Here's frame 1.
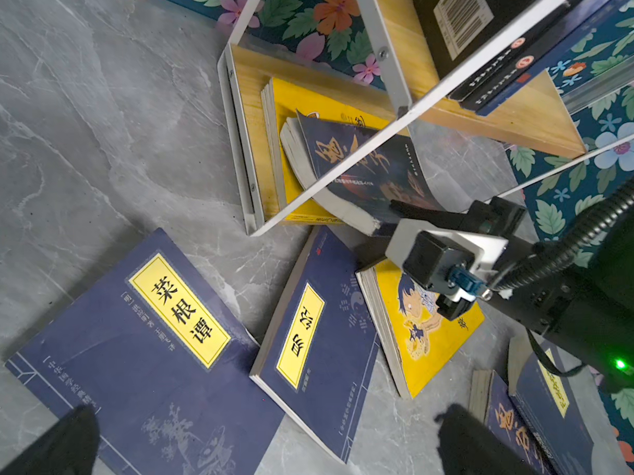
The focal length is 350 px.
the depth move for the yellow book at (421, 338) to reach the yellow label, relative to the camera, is closer
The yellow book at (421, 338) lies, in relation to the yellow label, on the right side of it in the image.
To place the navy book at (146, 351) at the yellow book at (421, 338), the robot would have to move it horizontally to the right in the image.
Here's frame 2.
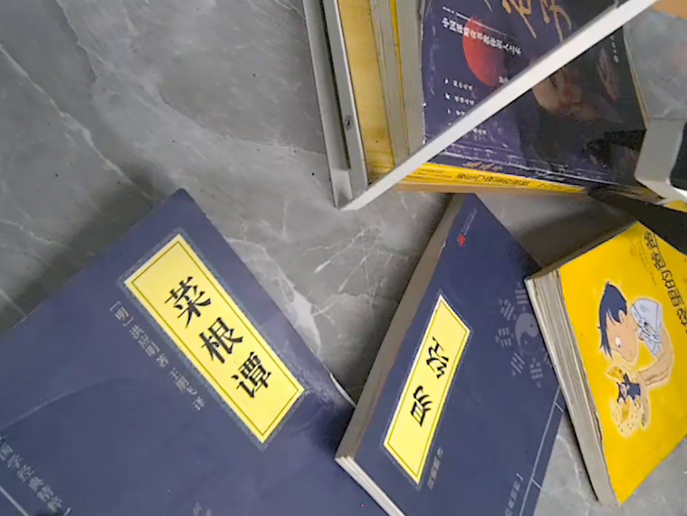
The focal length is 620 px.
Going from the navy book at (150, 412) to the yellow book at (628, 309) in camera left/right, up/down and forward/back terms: 27 cm to the right, 1 cm up and 18 cm forward.
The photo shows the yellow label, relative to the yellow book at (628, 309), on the left.
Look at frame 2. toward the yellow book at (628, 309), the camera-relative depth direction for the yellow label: farther
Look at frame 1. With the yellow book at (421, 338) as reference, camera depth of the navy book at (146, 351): closer.
